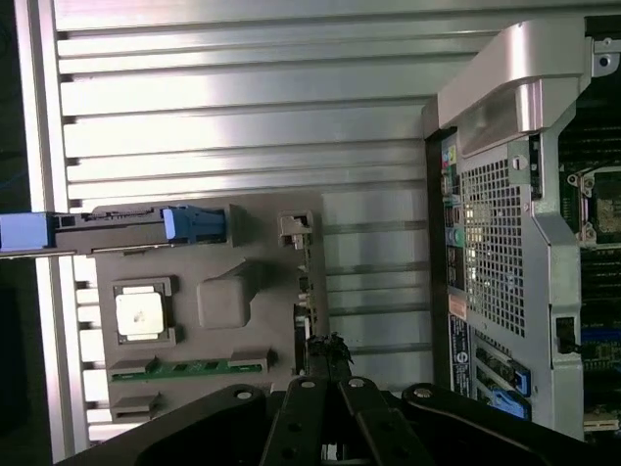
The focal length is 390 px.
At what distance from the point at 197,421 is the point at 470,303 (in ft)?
0.886

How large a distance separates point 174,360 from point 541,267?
317mm

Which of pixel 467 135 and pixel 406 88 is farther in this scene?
pixel 406 88

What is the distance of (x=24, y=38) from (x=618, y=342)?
636 mm

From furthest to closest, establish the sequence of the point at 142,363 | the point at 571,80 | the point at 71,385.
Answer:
the point at 71,385, the point at 142,363, the point at 571,80

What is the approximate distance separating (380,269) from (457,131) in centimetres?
14.1

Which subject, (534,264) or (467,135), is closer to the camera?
(534,264)

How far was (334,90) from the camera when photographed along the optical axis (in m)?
0.368

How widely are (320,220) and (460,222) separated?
124 millimetres

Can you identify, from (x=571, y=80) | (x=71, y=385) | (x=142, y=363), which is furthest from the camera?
(x=71, y=385)

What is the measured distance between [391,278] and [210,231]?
0.181m

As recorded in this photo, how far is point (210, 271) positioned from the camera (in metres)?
0.365

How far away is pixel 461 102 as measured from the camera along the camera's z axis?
271 millimetres

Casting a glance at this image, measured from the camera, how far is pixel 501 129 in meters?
0.243

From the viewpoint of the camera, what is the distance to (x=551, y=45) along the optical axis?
202 millimetres

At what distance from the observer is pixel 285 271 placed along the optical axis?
367mm

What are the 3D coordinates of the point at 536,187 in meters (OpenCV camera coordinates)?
(0.130, -0.026, 0.221)

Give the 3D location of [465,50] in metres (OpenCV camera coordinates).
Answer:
(0.147, -0.173, 0.366)

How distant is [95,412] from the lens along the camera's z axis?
1.224 ft

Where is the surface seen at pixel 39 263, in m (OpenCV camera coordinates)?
(-0.263, 0.030, 0.369)

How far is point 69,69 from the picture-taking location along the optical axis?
37.1 centimetres

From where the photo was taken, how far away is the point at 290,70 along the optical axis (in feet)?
1.208
